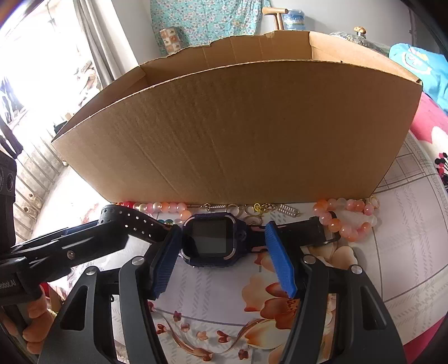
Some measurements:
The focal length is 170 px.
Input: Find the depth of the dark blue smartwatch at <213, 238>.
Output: 4.8 inches
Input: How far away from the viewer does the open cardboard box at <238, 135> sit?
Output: 3.3 inches
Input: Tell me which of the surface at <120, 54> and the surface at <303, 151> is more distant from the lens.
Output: the surface at <120, 54>
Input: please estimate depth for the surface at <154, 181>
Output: 5.2 inches
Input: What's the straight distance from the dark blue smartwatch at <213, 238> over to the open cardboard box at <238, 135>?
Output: 3.0 inches
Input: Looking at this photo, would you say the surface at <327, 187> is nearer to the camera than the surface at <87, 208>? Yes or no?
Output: yes
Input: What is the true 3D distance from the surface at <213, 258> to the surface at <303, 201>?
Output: 3.3 inches
